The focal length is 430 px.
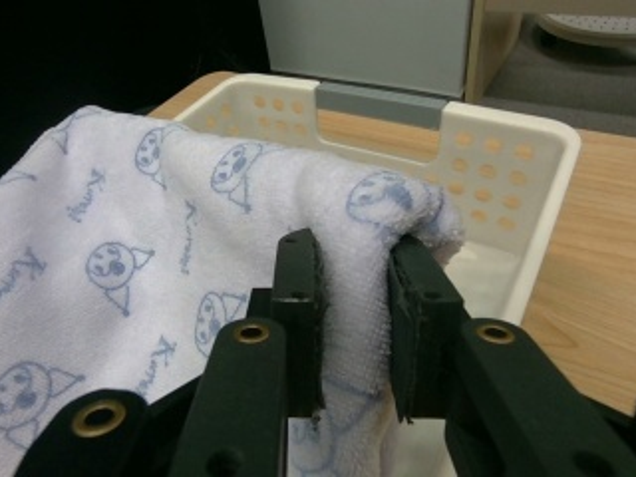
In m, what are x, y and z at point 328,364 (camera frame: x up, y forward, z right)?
(-0.026, 0.090, 0.002)

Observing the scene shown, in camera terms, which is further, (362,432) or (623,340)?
(623,340)

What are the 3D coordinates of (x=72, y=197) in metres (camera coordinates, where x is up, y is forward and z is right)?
(0.016, 0.172, -0.100)

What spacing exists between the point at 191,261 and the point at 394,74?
1.377m

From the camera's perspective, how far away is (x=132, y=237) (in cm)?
16.1

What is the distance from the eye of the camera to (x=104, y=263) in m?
0.158

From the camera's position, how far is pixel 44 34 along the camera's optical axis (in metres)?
0.815

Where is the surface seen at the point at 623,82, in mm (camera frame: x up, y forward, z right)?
(489, 1363, 956)

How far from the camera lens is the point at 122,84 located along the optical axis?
0.987 meters

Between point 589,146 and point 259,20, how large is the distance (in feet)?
4.044

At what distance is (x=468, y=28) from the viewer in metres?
1.191

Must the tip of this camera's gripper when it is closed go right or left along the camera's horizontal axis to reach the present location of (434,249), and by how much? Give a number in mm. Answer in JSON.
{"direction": "right", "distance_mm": 21}

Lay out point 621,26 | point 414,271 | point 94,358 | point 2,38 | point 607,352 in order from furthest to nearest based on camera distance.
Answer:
point 621,26 → point 2,38 → point 607,352 → point 94,358 → point 414,271

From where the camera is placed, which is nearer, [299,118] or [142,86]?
[299,118]

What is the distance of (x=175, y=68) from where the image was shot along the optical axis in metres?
1.106

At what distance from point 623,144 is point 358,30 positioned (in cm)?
117.1

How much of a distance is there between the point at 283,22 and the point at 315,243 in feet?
4.941

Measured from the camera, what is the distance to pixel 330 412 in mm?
88

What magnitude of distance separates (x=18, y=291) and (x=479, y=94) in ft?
4.850

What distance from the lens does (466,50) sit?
123.5 cm

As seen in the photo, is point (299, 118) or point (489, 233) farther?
point (299, 118)

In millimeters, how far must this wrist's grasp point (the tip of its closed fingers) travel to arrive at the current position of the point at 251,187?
32

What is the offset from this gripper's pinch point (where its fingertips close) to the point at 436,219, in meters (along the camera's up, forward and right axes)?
(0.011, -0.014, 0.020)

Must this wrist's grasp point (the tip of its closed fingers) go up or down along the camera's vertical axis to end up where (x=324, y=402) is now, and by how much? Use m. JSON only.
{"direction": "down", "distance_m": 0.027}

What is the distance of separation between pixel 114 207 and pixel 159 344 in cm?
6.1

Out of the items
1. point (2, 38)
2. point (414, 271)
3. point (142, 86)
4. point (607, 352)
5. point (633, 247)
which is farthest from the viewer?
point (142, 86)

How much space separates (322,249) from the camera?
9.3 cm
